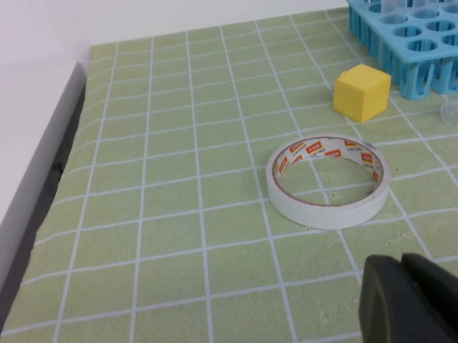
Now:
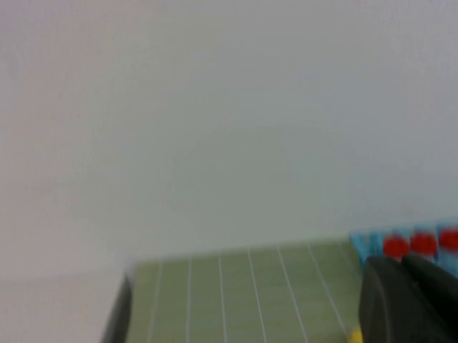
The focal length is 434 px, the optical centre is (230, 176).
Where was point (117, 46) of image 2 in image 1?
out of view
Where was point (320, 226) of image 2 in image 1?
out of view
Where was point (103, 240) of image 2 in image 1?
[44, 9]
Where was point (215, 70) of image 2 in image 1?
out of view
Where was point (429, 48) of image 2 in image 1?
out of view
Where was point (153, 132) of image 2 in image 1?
out of view
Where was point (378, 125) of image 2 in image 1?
out of view
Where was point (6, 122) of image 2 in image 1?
out of view
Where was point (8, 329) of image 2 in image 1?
out of view
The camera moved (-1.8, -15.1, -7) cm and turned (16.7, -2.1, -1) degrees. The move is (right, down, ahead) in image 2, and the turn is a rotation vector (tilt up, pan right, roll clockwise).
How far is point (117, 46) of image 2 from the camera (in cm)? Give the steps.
In image 1: out of view, so can't triangulate
Depth by eye ~ 58.1 cm
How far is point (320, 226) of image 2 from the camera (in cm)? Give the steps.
In image 1: out of view, so can't triangulate
Depth by eye ~ 70.8 cm
